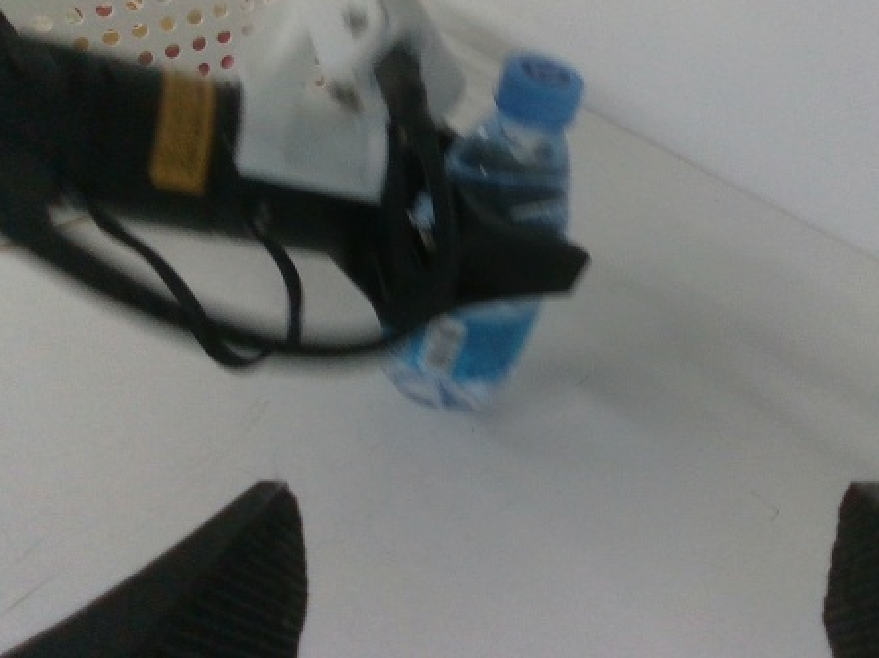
Query: How far would my fingertips travel in a straight line to get to the blue cap (cm)?
Result: Around 22.6 centimeters
Query: How far would my fingertips travel in a straight line to get to the bottle (cm)?
Result: Around 26.4 centimeters
